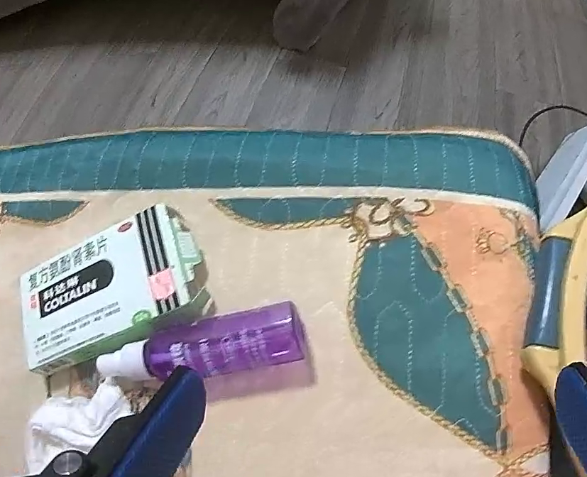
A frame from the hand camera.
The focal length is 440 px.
The distance of the white power strip located at <574, 157> from the padded mat located at <272, 469> is about 498 mm.
Taking depth into account, the medicine box located at <102, 292> and the grey wood floor located at <173, 86> are 524 mm apart.
The grey wood floor located at <173, 86> is farther from the camera than the purple bottle located at <237, 345> by 467 mm.
The depth of the spot at pixel <229, 408> is 232 mm.
Comparing the white power strip located at <574, 157> and the padded mat located at <272, 469>, the smaller distance from the camera belongs to the padded mat.
The purple bottle located at <237, 345> and the crumpled white tissue located at <67, 423> sit about 128 mm from each other.
As far as I can tell, the medicine box located at <102, 292> is 252 mm from the camera.
